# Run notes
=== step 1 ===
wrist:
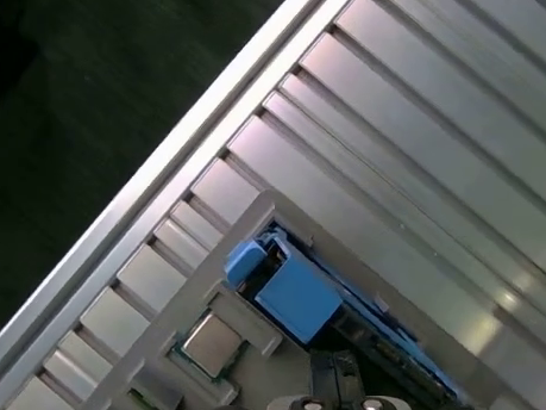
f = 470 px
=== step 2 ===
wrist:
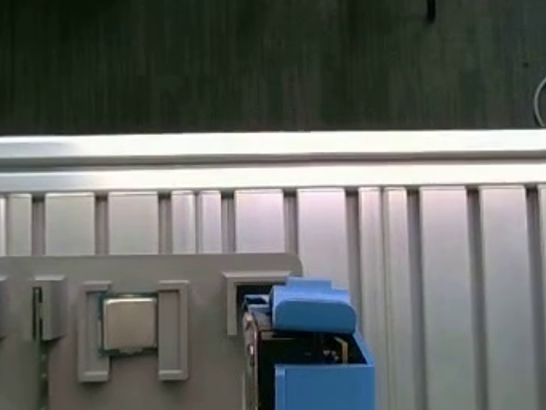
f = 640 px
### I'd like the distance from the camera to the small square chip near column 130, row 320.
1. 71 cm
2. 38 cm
2. 38 cm

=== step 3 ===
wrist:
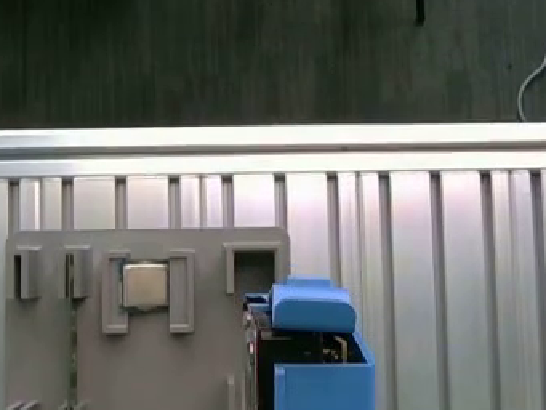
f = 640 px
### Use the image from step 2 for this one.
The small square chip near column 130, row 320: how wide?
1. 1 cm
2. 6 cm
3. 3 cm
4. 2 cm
3. 3 cm

